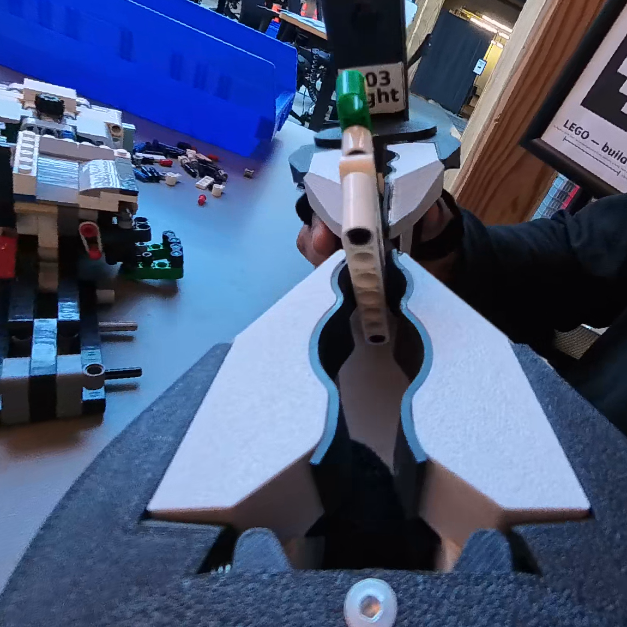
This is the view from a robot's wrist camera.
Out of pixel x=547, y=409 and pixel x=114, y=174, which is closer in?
pixel x=547, y=409
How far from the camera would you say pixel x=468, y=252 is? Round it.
around 14 inches
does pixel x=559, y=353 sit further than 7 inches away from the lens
yes
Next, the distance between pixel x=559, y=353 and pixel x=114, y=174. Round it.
around 17 inches
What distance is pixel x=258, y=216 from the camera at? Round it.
around 15 inches
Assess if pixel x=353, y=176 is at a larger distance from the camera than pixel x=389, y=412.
no
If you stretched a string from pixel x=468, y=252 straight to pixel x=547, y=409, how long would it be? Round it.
around 12 inches
